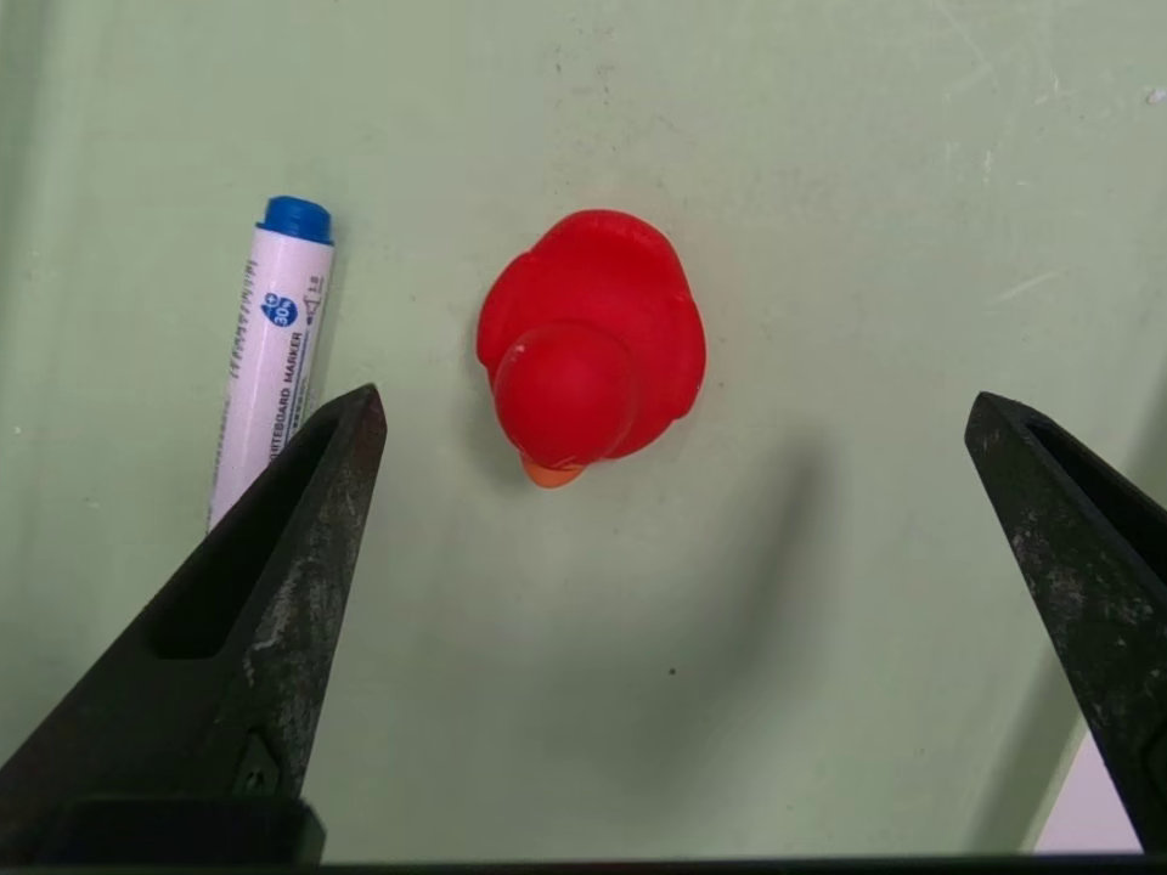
Q: Is the red duck too wide to fit in a gripper that opens to 2.9 inches?
A: No
Q: which way does the red duck need to move to get to the green tray @ (x=815, y=681)? left or right?
A: Right
Q: Tell me whether the green tray @ (x=815, y=681) needs to go down or up in the image to reach the red duck.
A: Up
